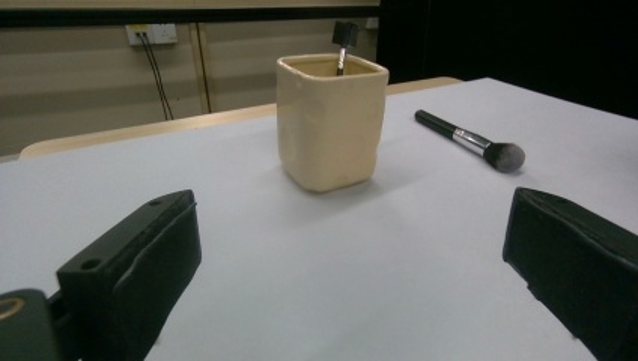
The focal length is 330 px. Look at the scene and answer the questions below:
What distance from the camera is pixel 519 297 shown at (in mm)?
216

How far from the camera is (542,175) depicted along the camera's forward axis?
35.3cm

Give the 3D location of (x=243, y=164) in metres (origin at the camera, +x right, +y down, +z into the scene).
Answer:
(-0.081, -0.017, 0.348)

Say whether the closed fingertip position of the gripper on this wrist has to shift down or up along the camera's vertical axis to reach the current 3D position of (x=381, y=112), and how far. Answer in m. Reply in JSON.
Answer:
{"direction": "up", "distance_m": 0.068}

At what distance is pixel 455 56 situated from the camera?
1297 millimetres

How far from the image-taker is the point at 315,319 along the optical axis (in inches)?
7.76

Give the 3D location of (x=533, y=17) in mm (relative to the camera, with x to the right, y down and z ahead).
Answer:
(635, -486, 962)

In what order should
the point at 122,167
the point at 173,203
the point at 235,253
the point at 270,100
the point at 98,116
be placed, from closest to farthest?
the point at 173,203
the point at 235,253
the point at 122,167
the point at 98,116
the point at 270,100

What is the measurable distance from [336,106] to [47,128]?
1388mm

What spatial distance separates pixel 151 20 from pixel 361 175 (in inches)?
35.42

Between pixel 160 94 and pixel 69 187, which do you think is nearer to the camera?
pixel 69 187

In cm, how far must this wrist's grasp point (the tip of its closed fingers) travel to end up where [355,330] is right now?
11.3

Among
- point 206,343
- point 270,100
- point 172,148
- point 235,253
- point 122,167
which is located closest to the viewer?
point 206,343

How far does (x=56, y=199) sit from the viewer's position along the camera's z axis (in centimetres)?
28.8

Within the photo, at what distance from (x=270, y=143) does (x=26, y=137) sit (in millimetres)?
1274

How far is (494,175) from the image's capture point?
34.9cm

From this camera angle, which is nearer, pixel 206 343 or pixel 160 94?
pixel 206 343

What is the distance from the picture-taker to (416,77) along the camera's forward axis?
1.522m

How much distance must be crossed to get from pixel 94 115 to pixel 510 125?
55.24 inches

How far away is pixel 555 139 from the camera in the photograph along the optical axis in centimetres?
43.4

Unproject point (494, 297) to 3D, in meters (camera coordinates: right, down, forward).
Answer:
(0.116, 0.077, 0.215)

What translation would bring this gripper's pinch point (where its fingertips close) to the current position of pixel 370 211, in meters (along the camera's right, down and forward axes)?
(0.036, 0.020, 0.176)

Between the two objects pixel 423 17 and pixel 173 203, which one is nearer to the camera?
pixel 173 203

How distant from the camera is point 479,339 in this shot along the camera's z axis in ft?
0.622

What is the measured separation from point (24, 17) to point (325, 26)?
1.191 meters

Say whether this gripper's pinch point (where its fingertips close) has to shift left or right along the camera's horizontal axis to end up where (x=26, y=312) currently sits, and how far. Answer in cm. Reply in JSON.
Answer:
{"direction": "left", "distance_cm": 5.8}

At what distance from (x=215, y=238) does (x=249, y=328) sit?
3.34 inches
